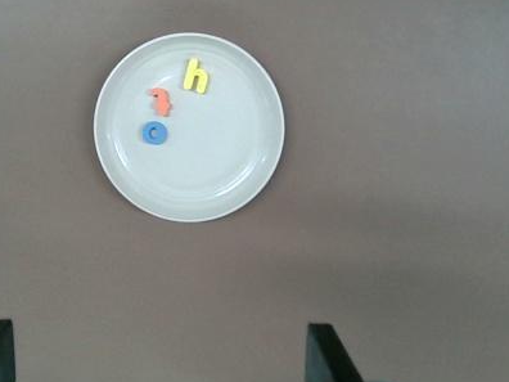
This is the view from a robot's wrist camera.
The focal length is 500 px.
How far must the end effector move forward until its tips are level with the beige plate at (207, 170)? I need it in cm. Digits only. -> 38.4
Which way is the beige plate at (207, 170) from the fingertips, left or right, and how far? I need it in cm. Digits only. Positive means right. -> +2.6
